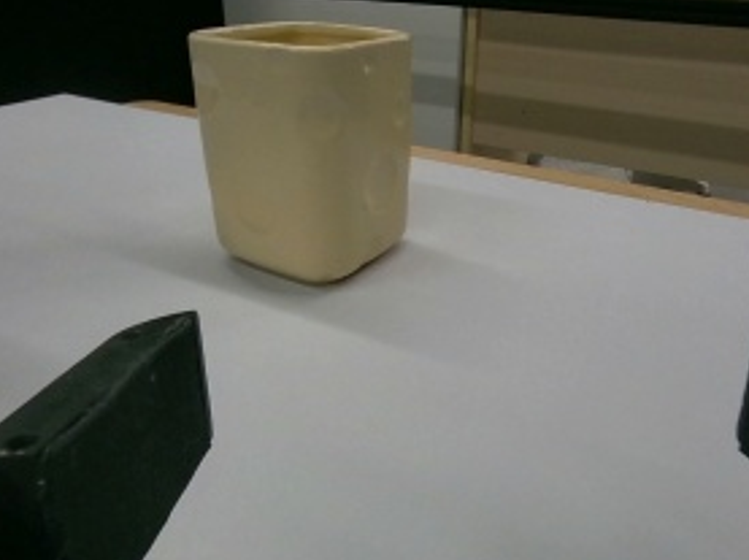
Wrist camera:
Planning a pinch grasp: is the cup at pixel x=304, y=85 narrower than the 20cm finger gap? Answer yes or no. Yes
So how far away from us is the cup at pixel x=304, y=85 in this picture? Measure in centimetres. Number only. 23.2
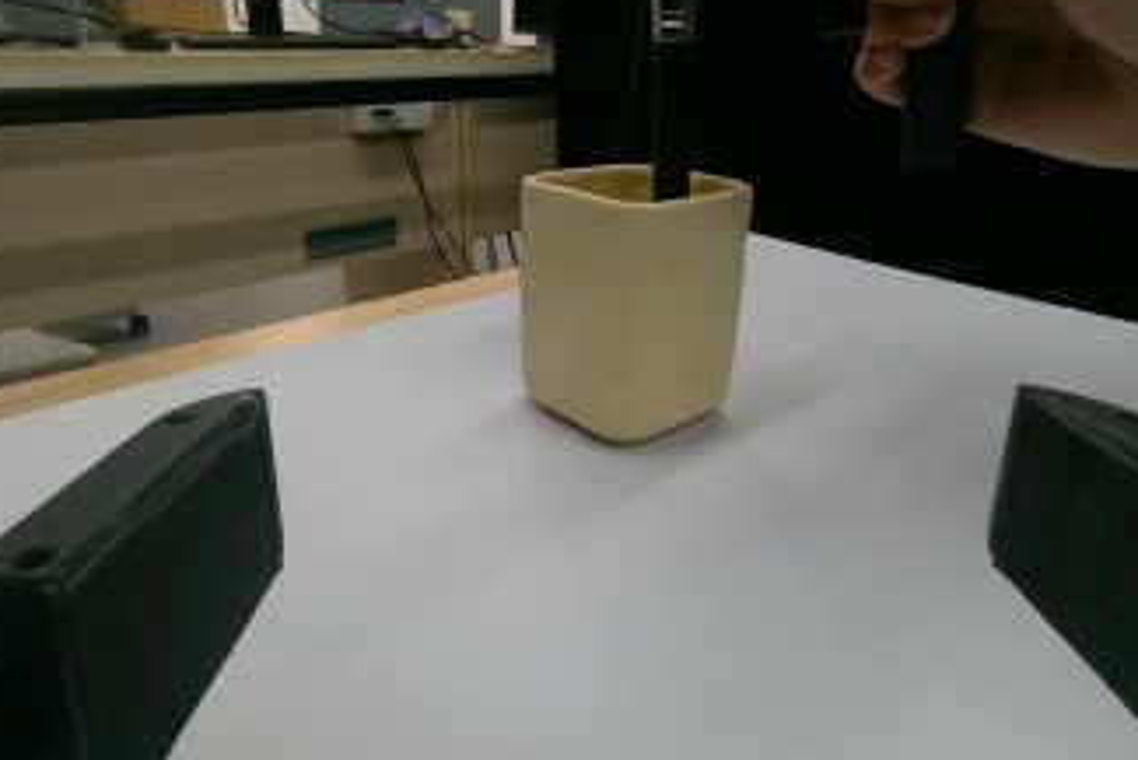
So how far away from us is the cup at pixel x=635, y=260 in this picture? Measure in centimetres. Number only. 29.9
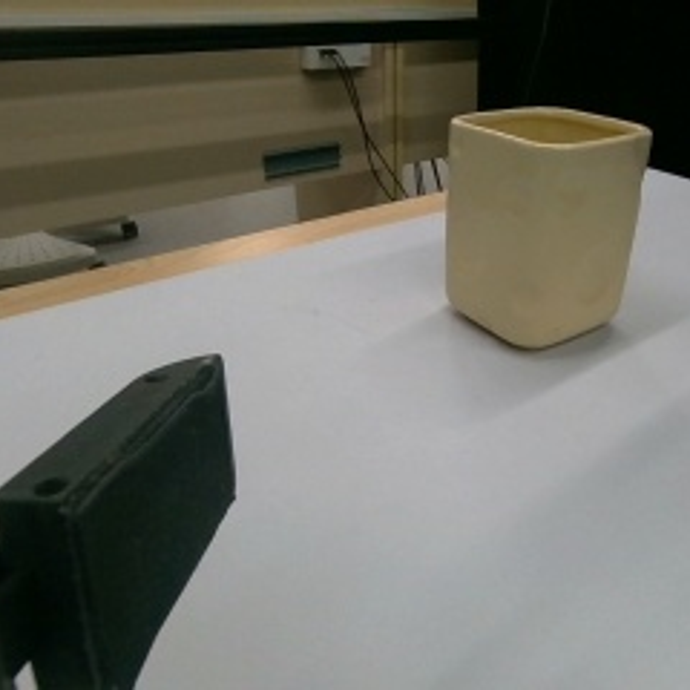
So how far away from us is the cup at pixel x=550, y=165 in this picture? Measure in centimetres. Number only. 27.8
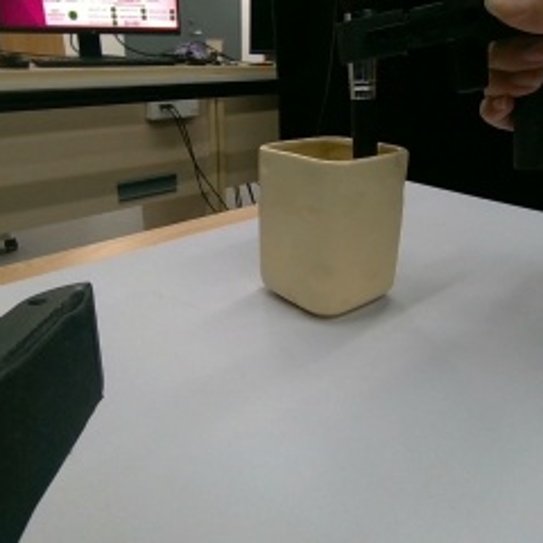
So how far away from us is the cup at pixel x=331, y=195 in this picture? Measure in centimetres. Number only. 29.9
